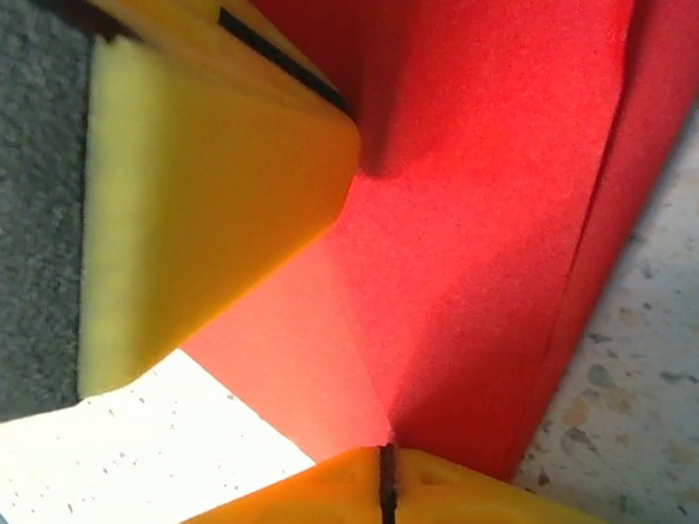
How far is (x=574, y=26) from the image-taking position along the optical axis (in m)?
0.06

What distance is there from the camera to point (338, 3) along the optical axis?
0.08 meters

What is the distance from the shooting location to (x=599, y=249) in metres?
0.06

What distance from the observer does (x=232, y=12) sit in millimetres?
70

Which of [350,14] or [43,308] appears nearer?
[43,308]

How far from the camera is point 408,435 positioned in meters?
0.09

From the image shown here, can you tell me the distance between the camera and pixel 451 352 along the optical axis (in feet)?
0.27

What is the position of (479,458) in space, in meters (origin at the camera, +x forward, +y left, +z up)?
(0.082, -0.020, -0.030)

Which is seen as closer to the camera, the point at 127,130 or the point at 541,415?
the point at 127,130

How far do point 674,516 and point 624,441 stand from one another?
0.034ft

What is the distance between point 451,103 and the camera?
0.237 ft

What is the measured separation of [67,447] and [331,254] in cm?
15.7

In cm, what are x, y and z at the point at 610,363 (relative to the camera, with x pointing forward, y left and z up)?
(6.6, -3.2, -1.2)

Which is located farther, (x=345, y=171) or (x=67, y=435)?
(x=67, y=435)

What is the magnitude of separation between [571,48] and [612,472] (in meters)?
0.05

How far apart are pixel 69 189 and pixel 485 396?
6.0cm

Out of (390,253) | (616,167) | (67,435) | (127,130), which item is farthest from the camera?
(67,435)

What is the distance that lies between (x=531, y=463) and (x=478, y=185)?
4.0 centimetres

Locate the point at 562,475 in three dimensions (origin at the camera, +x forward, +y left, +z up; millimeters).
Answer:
(73, -29, -29)

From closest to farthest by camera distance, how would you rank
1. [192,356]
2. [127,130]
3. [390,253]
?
1. [127,130]
2. [390,253]
3. [192,356]

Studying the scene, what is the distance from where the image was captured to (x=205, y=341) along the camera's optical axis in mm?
121

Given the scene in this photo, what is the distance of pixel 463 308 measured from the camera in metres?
0.08
